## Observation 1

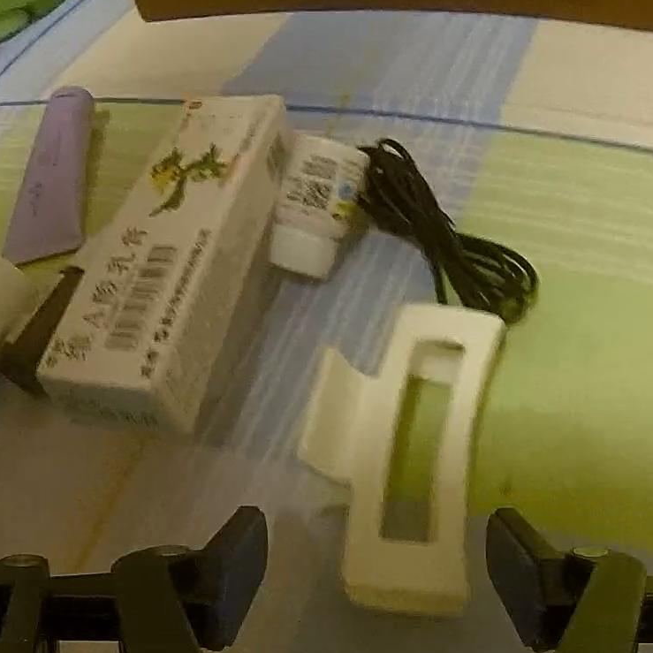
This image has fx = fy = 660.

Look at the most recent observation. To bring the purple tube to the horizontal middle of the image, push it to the right.
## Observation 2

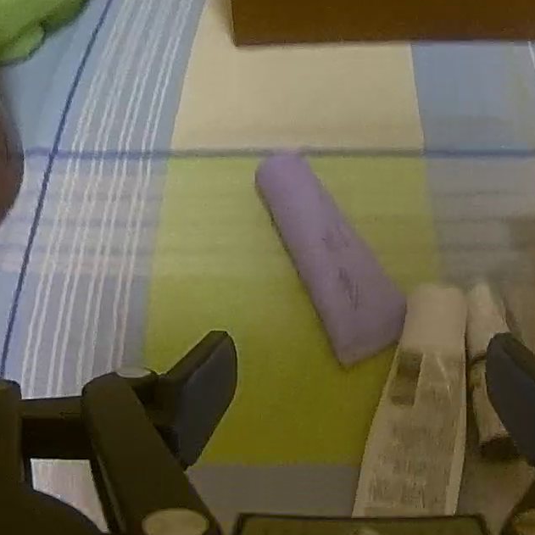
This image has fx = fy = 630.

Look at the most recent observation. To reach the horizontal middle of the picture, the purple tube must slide left.
